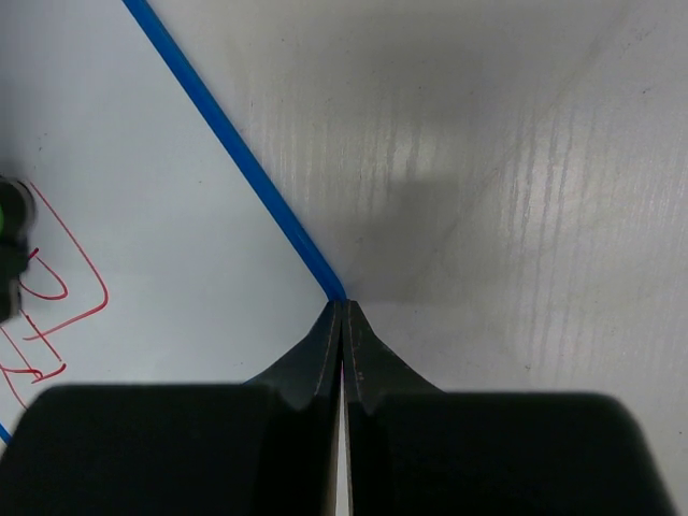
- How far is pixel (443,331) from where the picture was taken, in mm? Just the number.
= 150
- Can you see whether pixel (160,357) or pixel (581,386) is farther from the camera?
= pixel (160,357)
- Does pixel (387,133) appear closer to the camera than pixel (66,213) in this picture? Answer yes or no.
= yes
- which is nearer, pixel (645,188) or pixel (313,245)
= pixel (645,188)
